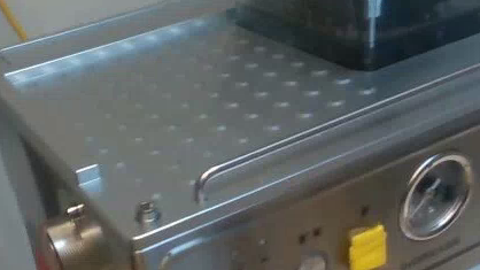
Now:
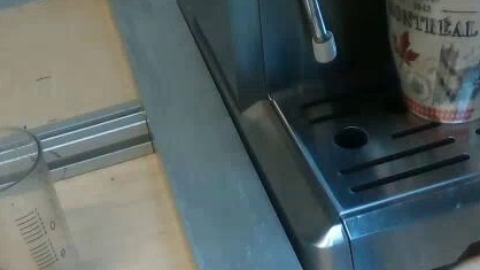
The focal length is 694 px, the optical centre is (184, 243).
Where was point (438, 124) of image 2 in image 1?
out of view
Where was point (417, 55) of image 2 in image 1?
out of view
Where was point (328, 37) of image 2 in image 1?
out of view
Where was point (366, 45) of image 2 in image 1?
out of view
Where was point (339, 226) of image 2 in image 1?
out of view
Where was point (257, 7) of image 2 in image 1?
out of view
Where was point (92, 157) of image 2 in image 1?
out of view
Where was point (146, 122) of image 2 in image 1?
out of view
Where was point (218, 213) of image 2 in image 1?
out of view
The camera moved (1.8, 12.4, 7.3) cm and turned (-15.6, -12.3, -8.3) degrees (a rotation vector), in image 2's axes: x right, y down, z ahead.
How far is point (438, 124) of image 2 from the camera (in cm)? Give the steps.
Same point in image 1: out of view, so can't triangulate
Depth ≈ 39.3 cm
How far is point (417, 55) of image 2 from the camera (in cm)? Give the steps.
Same point in image 1: out of view, so can't triangulate
Depth ≈ 36.0 cm
